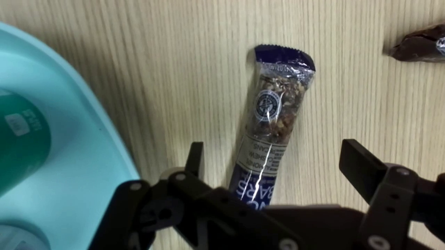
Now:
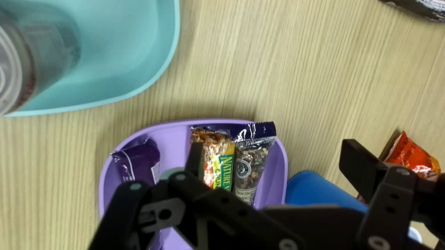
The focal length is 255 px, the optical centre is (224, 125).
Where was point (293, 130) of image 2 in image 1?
hidden
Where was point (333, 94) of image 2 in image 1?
hidden
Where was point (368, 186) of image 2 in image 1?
on the gripper
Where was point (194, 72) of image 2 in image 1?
hidden
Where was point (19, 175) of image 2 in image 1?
out of view
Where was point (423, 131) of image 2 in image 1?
out of view
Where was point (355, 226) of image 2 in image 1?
on the gripper
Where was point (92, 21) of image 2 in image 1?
[43, 210]
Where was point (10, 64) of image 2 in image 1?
out of view
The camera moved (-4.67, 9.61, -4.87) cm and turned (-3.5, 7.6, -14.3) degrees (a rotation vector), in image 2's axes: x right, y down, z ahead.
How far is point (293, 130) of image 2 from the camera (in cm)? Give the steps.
Match in image 1: hidden, so can't triangulate
Depth: about 29.4 cm
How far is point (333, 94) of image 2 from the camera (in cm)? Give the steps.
Match in image 1: hidden, so can't triangulate
Depth: about 29.2 cm
